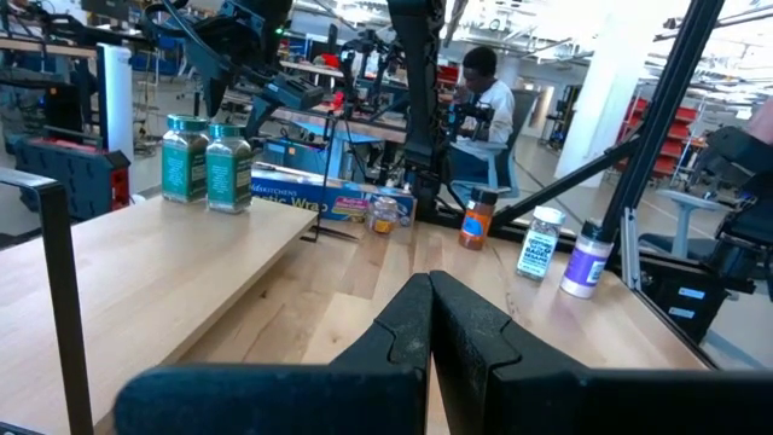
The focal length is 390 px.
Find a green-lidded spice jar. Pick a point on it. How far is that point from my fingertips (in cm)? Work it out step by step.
Where the fingertips would meet: pixel (425, 290), depth ≈ 11.0 cm
Green-lidded spice jar: pixel (230, 151), depth ≈ 46.7 cm
Ahead = object depth − fingertip depth = 46.7 − 11.0 = 35.7 cm
Right of the fingertips ≈ -20.0 cm
Down from the fingertips ≈ -10.3 cm
Total distance = √(ahead² + right² + down²) = √(35.7² + (-20.0)² + (-10.3)²) = 42.2 cm
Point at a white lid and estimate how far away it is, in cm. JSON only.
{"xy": [548, 215], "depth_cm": 58.0}
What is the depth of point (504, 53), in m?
3.95
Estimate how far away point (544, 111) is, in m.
4.03
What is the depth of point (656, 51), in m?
3.71
